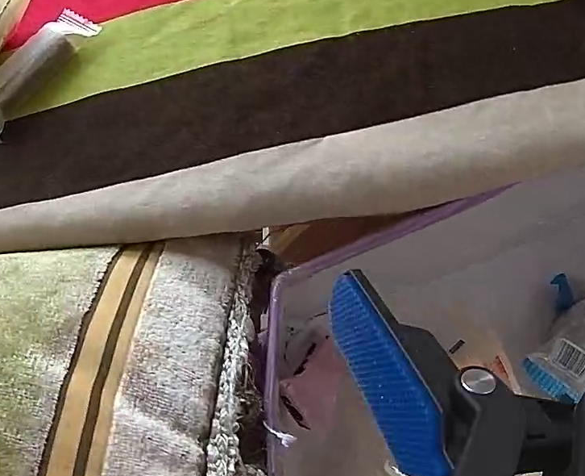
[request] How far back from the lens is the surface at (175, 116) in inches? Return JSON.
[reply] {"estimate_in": 7.1}
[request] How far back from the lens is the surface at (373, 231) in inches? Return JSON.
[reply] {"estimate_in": 7.5}
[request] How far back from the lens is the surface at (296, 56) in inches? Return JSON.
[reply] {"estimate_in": 7.5}
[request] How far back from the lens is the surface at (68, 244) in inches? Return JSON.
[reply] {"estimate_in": 6.7}
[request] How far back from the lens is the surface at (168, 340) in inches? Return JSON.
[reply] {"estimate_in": 5.9}
